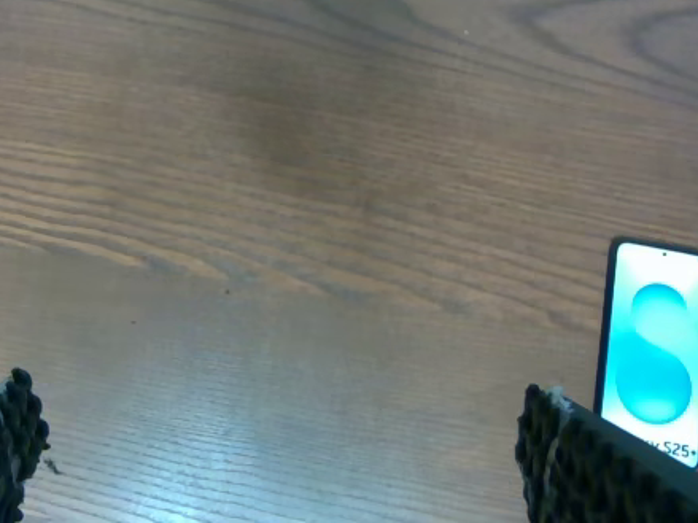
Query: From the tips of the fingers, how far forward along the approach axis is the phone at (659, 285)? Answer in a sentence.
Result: Along the tool axis, the phone at (659, 285) sits beyond the tool tip by 25.8 cm.
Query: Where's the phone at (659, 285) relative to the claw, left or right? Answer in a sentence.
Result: To reach the phone at (659, 285), the hand has to go right.
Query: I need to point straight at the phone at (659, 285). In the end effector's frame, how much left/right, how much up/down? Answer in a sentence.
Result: The in-plane displacement from the gripper axis to the phone at (659, 285) amounts to 28.1 cm right and 12.9 cm down.
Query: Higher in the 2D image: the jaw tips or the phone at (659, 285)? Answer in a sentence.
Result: In the 2D image, the phone at (659, 285) appears higher than the jaw tips.
